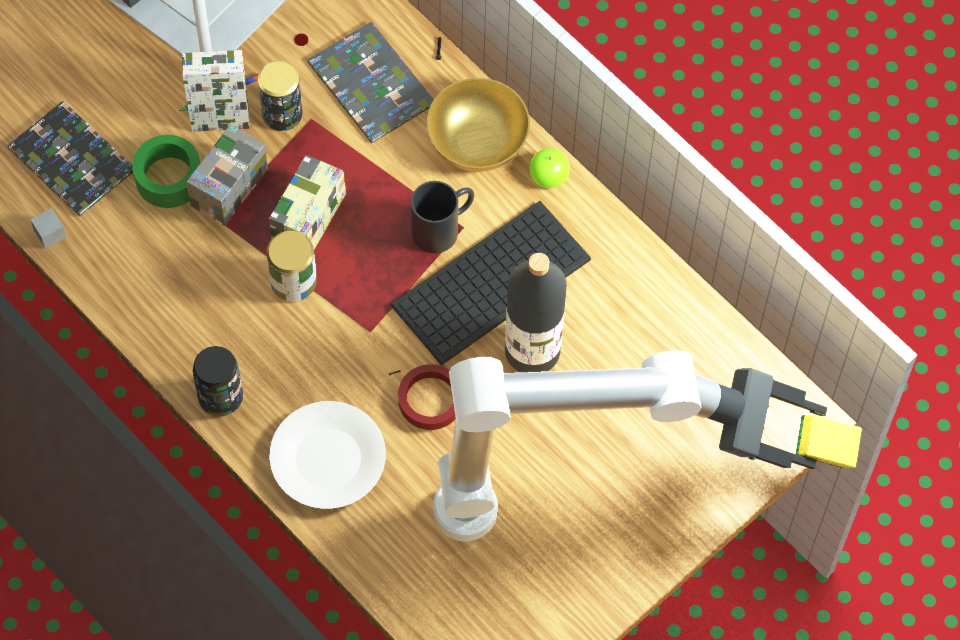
**How far into the scene is the bowl at (478,124), counting from the camera (feet)?**
14.6 ft

**How far into the scene is the mug at (437,215), counting from the camera (feet)?**
14.3 ft

**How far into the scene is the bottle at (535,315), counting from the camera (feet)?**
13.3 ft

**How far into the scene is point (223,183), counting from the camera (feet)?**
14.1 ft

**How far into the scene is point (689,5), counting from the camera (feet)?**
18.1 ft

